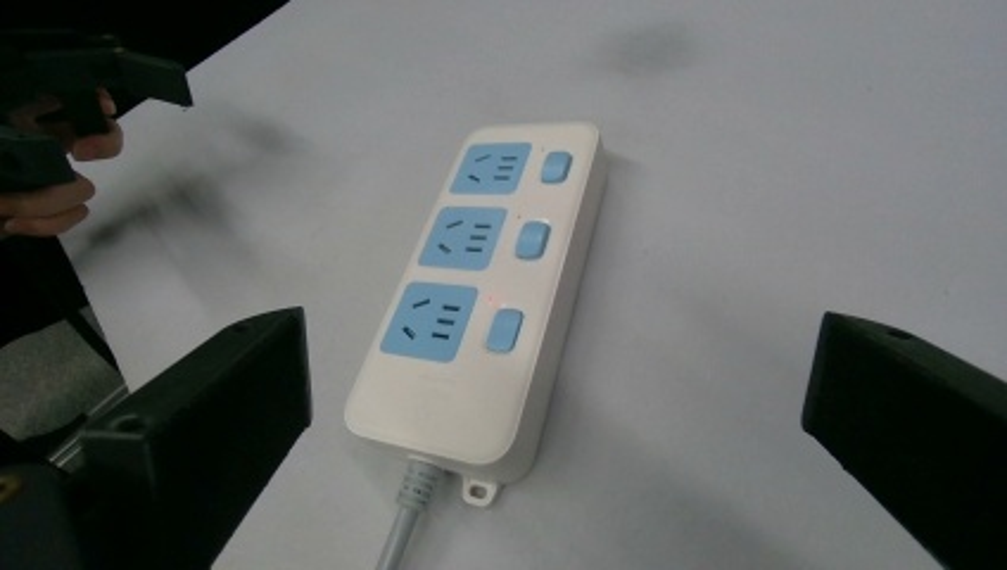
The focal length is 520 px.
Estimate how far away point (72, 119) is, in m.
0.312
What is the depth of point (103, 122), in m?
0.322
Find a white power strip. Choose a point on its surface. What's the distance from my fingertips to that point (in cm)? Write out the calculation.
Where the fingertips would meet: pixel (543, 314), depth: about 11.2 cm
White power strip: pixel (452, 390), depth: about 18.7 cm
Forward = object depth - fingertip depth = 18.7 - 11.2 = 7.5 cm
Right of the fingertips: about -2.7 cm
Down from the fingertips: about 3.2 cm
Distance = sqrt(forward^2 + right^2 + down^2) = sqrt(7.5^2 + (-2.7)^2 + 3.2^2) = 8.6 cm
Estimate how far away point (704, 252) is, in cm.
22.1
